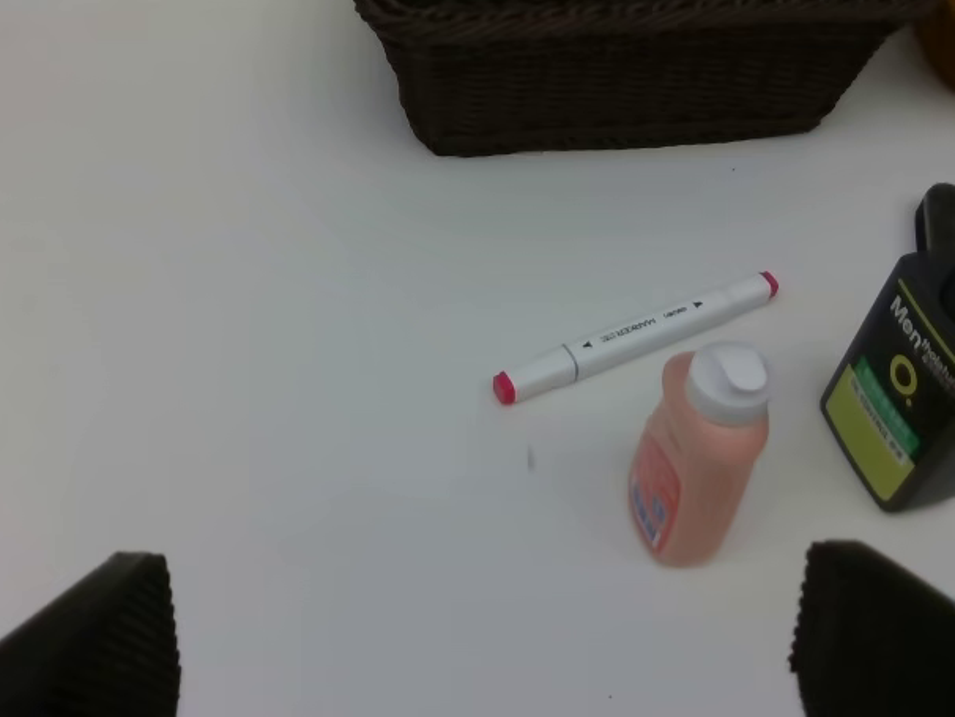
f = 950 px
Estimate the left/right move needed to align the gripper with the pump bottle located at <892, 418>.
0.169 m to the right
Are my finger tips less than 0.7 m off from the marker located at <635, 338>?
Yes
